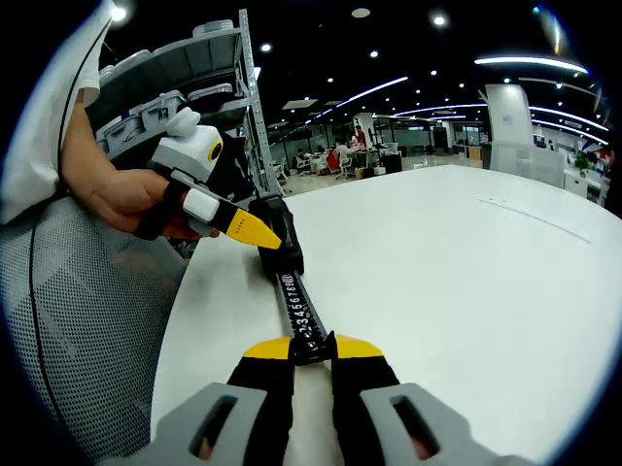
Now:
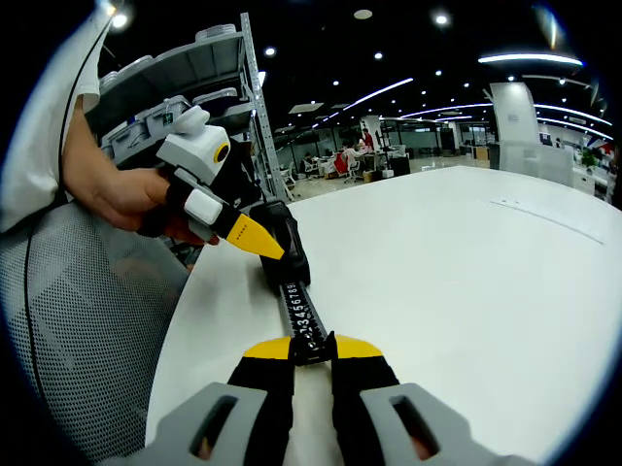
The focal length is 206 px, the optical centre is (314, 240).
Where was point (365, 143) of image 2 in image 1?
[358, 140]
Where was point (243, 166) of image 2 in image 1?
[237, 161]
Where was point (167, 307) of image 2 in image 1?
[166, 298]
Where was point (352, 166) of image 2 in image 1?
[344, 163]
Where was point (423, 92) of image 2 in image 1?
[417, 91]
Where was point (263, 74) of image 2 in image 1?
[258, 70]
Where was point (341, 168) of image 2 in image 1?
[333, 164]
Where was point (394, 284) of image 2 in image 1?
[382, 273]
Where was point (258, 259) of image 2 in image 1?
[255, 249]
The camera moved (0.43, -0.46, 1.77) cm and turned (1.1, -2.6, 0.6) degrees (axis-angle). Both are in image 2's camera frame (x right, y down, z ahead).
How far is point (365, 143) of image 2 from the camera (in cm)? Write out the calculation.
Match in image 1: (358, 140)
Lens distortion: too large to triangulate
Depth ≈ 498.7 cm
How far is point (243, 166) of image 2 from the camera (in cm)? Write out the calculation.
Match in image 1: (237, 161)
Lens distortion: too large to triangulate
Depth ≈ 105.4 cm
